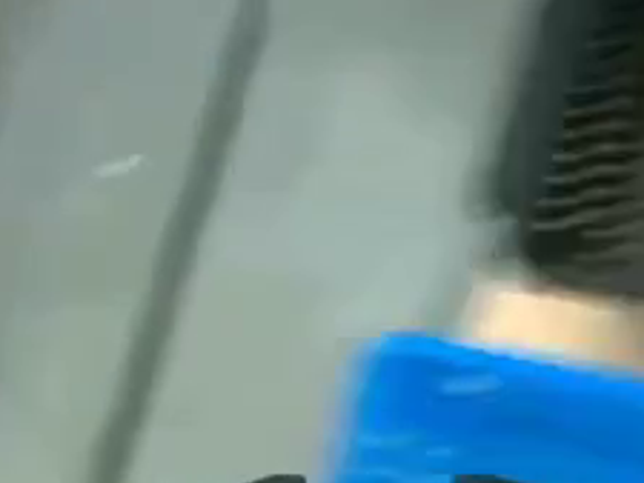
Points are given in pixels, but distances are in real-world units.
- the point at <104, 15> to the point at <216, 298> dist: 0.74 m
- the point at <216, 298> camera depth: 1.51 m
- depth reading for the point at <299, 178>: 1.49 m
